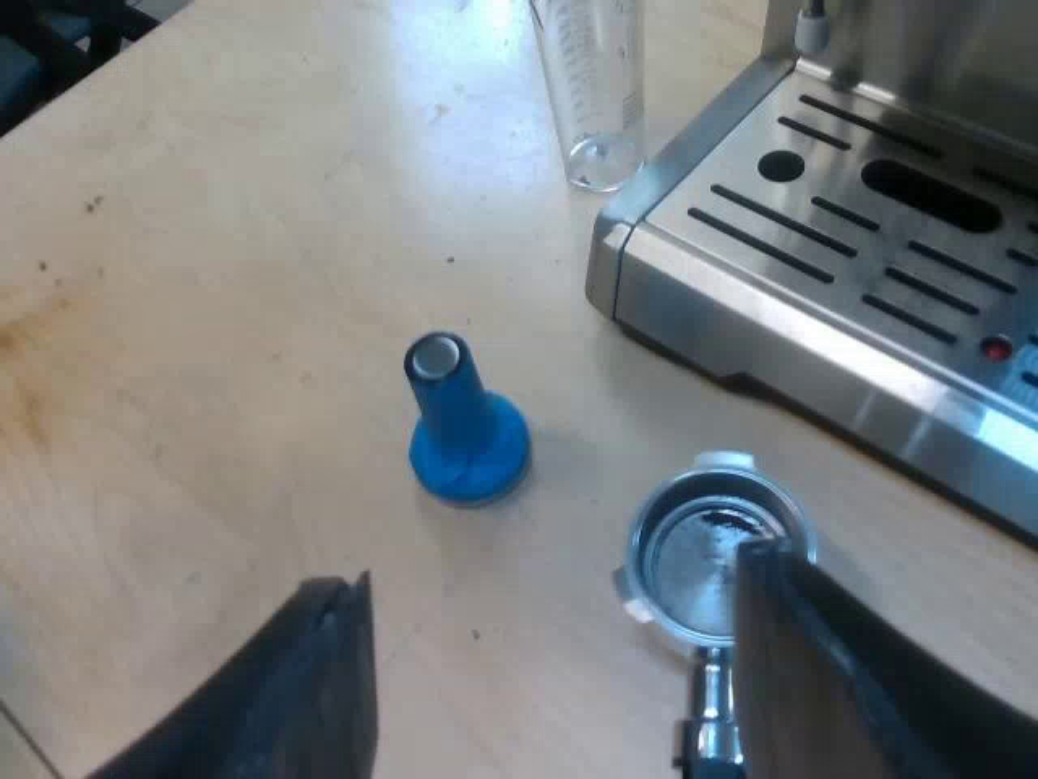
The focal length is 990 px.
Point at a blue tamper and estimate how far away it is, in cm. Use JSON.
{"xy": [466, 427], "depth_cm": 37.6}
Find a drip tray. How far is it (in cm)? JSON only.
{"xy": [876, 244], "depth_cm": 37.8}
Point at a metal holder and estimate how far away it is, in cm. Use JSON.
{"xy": [714, 552], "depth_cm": 33.0}
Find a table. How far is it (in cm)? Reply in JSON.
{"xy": [195, 327], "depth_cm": 48.4}
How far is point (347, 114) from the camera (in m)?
0.56
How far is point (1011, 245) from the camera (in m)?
0.37
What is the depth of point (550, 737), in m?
0.35
